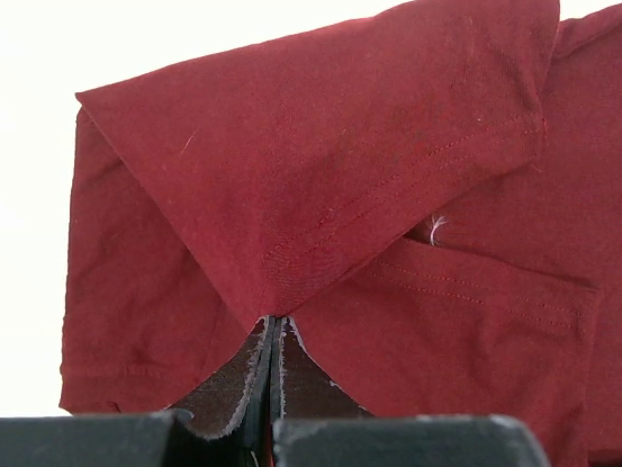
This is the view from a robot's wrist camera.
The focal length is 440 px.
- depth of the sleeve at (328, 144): 20.6 cm
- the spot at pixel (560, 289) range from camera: 21.1 cm
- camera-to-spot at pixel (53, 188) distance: 24.7 cm
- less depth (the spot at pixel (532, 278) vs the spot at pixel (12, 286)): The spot at pixel (532, 278)
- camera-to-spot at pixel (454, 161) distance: 20.3 cm
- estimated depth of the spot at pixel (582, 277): 21.2 cm
